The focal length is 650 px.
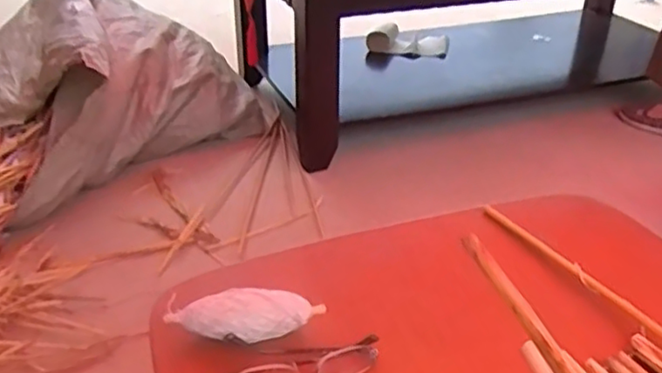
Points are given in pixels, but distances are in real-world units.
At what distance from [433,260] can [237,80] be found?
1238 mm

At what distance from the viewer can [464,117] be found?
69.58 inches

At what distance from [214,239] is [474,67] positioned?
118.7 centimetres

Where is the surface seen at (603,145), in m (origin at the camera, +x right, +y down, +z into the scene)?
(0.751, -0.113, 1.775)

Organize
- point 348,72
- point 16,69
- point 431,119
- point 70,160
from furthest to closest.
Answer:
1. point 348,72
2. point 431,119
3. point 16,69
4. point 70,160

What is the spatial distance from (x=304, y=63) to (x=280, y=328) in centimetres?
105.1

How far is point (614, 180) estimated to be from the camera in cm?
164.4

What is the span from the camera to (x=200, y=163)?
5.299ft

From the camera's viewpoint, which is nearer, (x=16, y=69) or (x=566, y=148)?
(x=16, y=69)

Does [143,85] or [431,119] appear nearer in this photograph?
[143,85]

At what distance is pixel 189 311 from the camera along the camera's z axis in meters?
0.566

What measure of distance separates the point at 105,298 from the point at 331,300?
27.47 inches

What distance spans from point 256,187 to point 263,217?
11.5 centimetres

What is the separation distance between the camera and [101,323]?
1139 mm

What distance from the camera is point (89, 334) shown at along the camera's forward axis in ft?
3.651

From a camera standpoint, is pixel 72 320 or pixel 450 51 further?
pixel 450 51

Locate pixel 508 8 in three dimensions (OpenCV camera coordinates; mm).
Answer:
(715, -718, 2608)

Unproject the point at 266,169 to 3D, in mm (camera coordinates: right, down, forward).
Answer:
(-160, -42, 1624)

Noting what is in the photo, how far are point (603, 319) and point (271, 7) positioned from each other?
1.531 metres

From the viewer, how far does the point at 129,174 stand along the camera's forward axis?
1.554 metres

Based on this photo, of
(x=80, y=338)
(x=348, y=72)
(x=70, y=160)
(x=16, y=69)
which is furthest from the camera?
(x=348, y=72)

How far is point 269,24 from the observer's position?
1990mm

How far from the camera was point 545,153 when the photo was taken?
1714 mm
